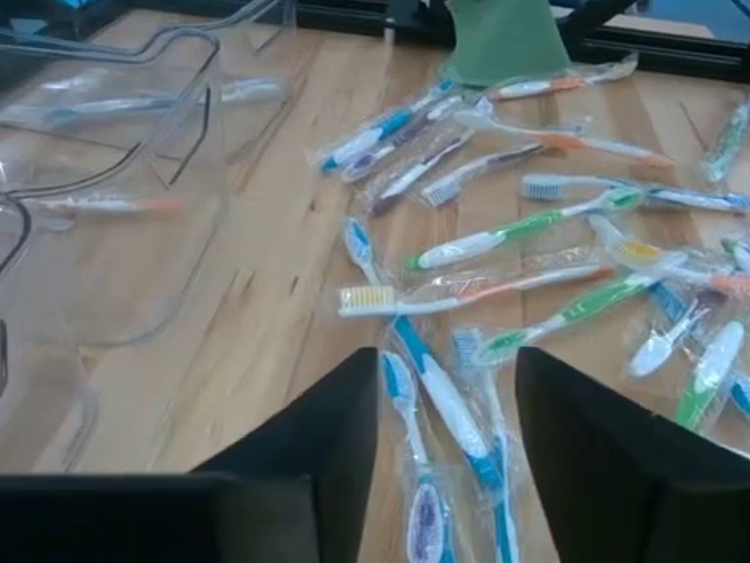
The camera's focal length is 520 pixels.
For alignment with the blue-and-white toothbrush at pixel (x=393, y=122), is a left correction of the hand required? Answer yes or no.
yes
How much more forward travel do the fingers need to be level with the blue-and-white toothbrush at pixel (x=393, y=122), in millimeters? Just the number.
370
